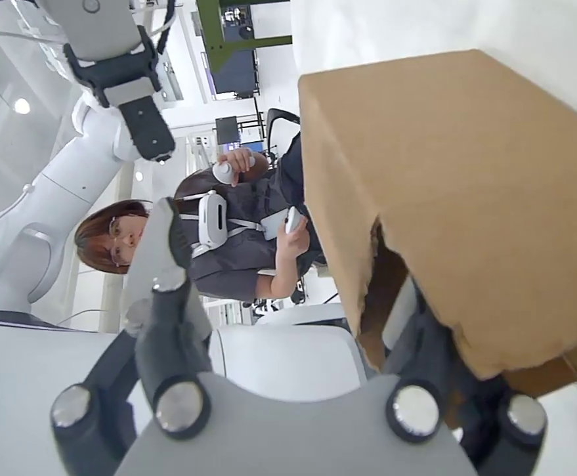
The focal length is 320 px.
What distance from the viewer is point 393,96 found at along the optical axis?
0.316 ft

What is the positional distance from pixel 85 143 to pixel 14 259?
0.202m

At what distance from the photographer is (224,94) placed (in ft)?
18.388

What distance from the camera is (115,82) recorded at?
0.564 feet

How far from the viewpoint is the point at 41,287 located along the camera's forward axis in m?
0.520

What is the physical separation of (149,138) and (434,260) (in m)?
0.166

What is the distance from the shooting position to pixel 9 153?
421.1 centimetres

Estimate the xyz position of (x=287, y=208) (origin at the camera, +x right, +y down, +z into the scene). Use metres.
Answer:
(-0.012, -0.089, 0.944)

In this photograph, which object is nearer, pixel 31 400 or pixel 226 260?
pixel 31 400

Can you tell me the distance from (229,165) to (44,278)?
53.9cm

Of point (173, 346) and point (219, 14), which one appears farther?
point (219, 14)

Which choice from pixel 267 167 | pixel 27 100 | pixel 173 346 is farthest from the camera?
pixel 27 100

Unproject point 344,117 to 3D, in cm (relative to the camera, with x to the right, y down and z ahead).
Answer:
(1.7, -3.7, 9.3)

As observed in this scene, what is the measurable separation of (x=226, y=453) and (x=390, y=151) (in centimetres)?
7.6

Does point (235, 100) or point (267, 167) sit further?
point (235, 100)

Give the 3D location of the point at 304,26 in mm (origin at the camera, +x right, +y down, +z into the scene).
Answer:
(17, -290, 392)

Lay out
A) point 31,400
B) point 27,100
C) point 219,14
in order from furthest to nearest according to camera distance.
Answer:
point 27,100
point 219,14
point 31,400

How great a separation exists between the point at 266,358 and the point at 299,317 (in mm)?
109

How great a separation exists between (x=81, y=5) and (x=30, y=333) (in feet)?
1.374

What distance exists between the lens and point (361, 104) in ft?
0.313

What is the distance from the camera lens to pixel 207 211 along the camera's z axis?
894 mm

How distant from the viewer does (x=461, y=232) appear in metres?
0.066

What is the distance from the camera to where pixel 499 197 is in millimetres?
69
